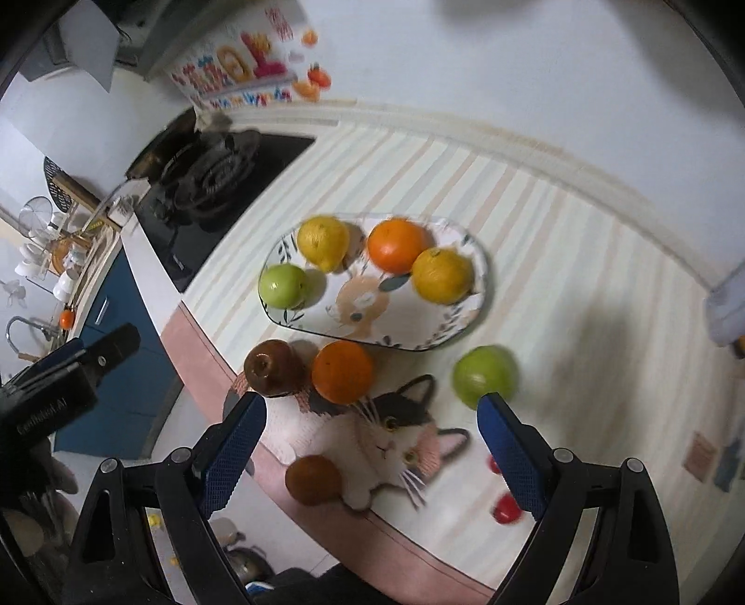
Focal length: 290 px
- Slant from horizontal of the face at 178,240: 0 degrees
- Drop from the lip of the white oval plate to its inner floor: 0.8 inches
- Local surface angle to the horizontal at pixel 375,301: 2 degrees
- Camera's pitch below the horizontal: 62 degrees
